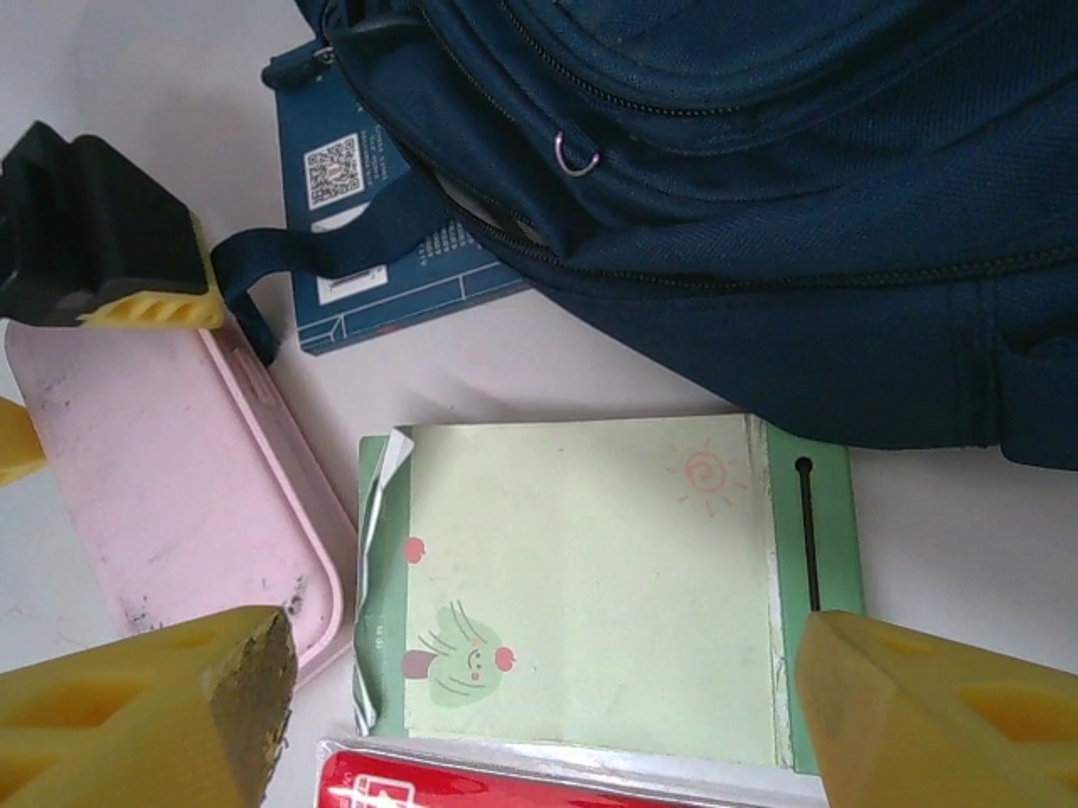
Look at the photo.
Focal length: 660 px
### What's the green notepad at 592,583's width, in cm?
9.1 centimeters

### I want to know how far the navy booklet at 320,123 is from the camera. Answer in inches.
10.1 inches

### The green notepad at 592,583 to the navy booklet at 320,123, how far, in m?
0.202 meters

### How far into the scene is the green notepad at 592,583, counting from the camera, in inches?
7.4 inches

